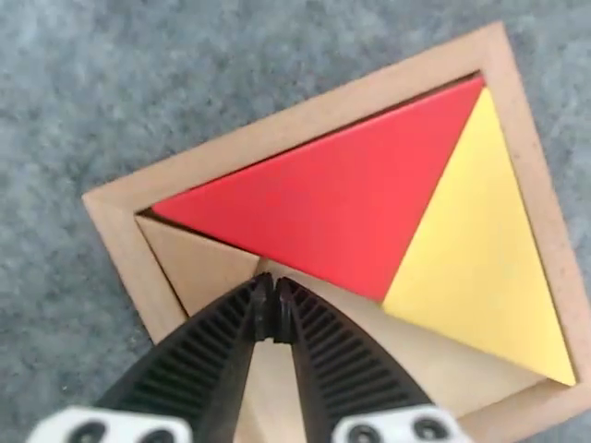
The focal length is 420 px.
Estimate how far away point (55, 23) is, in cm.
10.9
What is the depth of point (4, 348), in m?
0.12
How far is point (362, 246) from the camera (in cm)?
11.7
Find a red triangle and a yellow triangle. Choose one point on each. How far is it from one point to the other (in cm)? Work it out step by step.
Red triangle: at (331, 208), depth ≈ 11.5 cm
Yellow triangle: at (468, 283), depth ≈ 12.2 cm
Offset across the image ≈ 4.6 cm
Depth offset = 12.2 − 11.5 = 0.7 cm
Total distance = √(offset across the image² + depth offset²) = √(4.6² + 0.7²) = 4.7 cm
